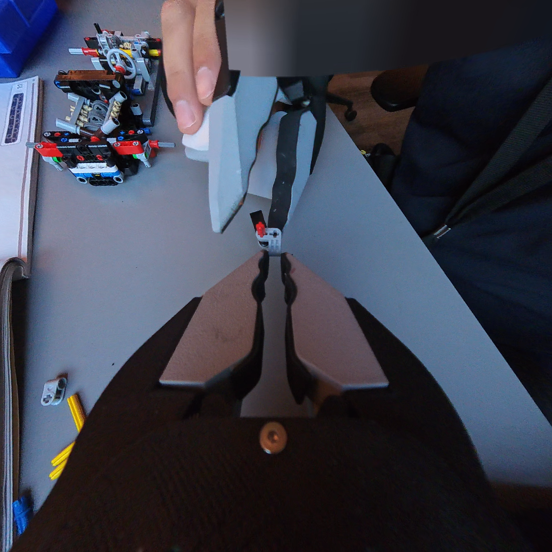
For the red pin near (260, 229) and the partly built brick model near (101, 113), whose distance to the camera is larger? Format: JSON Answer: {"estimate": "partly built brick model"}
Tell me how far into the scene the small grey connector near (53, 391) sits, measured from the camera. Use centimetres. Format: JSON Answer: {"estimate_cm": 14.5}
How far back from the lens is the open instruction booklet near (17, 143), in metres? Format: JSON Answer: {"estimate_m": 0.232}
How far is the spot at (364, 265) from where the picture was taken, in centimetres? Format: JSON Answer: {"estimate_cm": 19.9}
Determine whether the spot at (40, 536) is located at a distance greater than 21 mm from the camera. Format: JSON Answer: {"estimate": true}
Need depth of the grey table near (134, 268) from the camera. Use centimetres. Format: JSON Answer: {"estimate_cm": 18.9}
